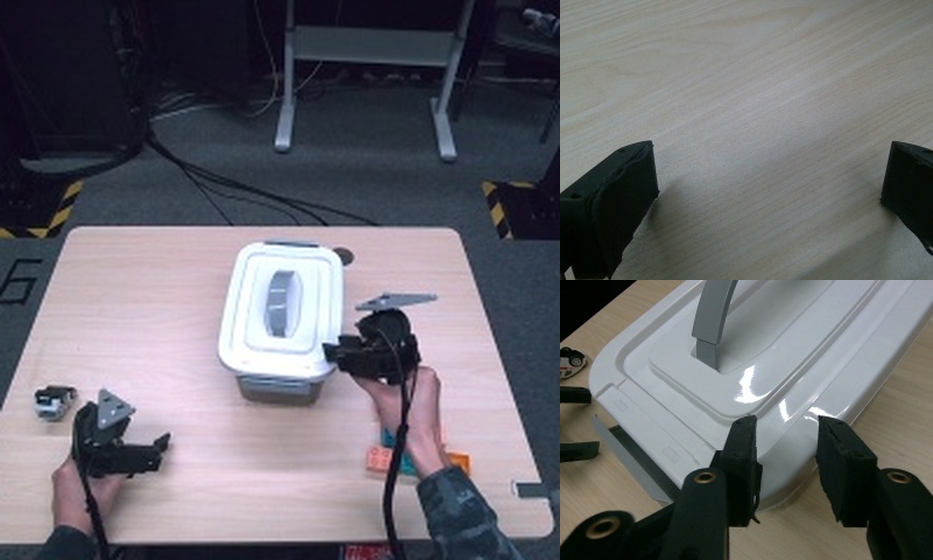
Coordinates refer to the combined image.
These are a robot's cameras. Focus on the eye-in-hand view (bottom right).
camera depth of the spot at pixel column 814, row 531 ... 0.211 m
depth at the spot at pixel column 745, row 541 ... 0.221 m
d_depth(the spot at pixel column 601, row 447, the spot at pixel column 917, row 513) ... 0.265 m
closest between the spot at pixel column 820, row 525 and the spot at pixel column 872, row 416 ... the spot at pixel column 820, row 525
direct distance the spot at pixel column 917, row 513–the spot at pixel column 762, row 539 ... 0.185 m
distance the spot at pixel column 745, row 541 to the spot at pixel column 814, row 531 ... 0.061 m
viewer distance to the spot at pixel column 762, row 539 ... 0.219 m
